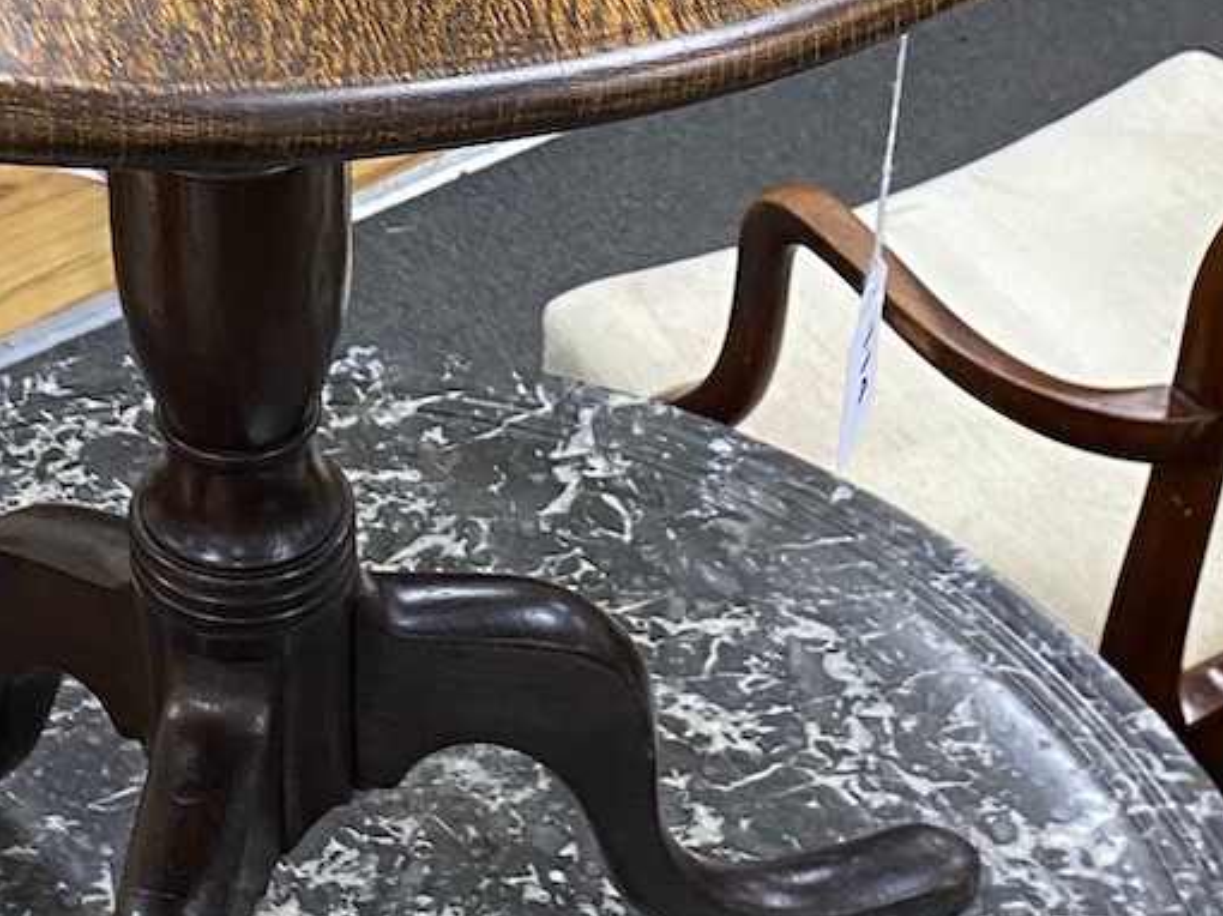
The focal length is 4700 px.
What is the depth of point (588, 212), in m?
3.27
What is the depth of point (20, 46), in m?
1.57
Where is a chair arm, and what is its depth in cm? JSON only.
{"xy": [917, 332], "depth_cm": 219.2}
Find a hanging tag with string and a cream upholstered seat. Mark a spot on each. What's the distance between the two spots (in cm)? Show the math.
Hanging tag with string: at (871, 293), depth ≈ 204.4 cm
Cream upholstered seat: at (1082, 320), depth ≈ 246.9 cm
Gap in the image plane ≈ 17.1 cm
Depth gap = 246.9 − 204.4 = 42.5 cm
Straight-line distance = √(gap in the image plane² + depth gap²) = √(17.1² + 42.5²) = 45.8 cm
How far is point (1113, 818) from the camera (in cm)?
207.0
